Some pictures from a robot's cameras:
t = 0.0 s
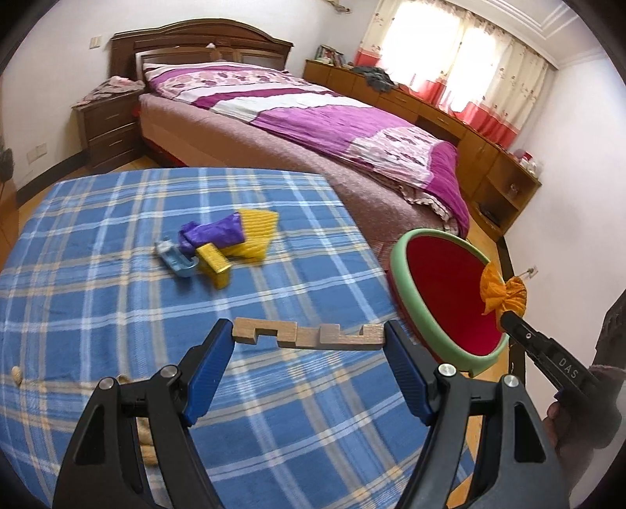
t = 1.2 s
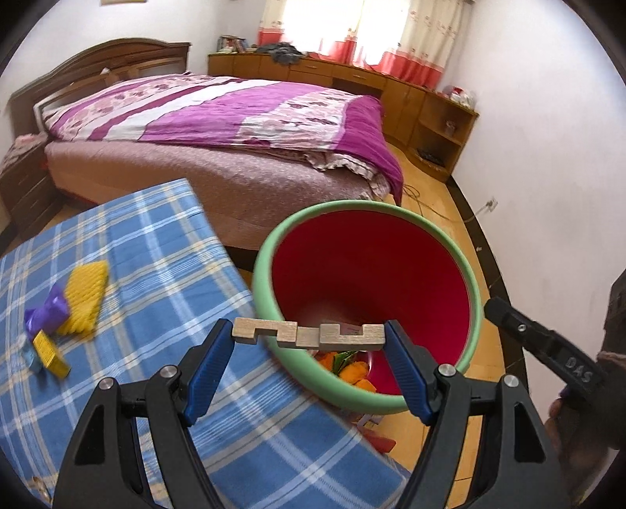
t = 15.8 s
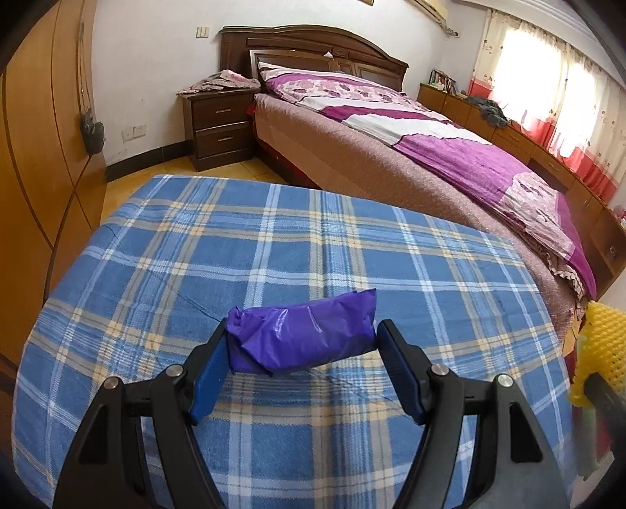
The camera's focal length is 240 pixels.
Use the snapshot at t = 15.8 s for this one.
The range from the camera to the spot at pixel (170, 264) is 179 millimetres.
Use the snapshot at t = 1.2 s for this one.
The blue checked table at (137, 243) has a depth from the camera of 227 millimetres.
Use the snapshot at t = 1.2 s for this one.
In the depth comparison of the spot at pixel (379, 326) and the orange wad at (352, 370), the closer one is the spot at pixel (379, 326).
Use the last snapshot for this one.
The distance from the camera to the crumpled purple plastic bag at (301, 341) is 101 millimetres.
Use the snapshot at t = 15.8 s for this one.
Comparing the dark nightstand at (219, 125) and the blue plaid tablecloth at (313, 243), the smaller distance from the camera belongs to the blue plaid tablecloth.
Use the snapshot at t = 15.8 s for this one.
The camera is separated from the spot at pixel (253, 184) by 280 millimetres.
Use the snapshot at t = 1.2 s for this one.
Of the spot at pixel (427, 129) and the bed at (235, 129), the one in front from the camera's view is the bed at (235, 129).
